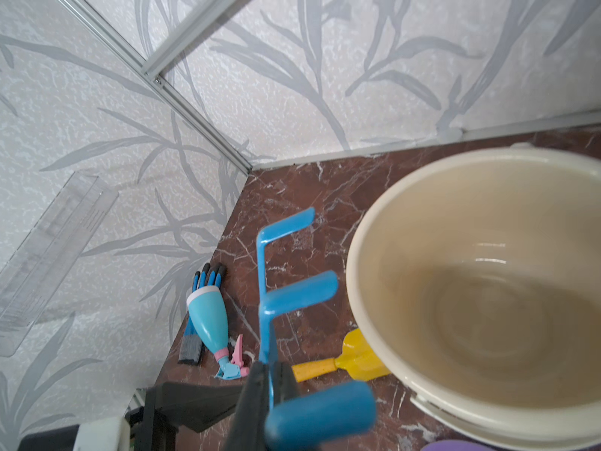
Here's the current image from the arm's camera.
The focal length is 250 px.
the point at x=50, y=307 ↔ the point at x=480, y=103 distance (cm):
95
the point at x=427, y=341 distance from viewpoint (cm):
36
range to the point at x=37, y=176 (cm):
48
the point at x=4, y=148 z distance from camera (cm):
44
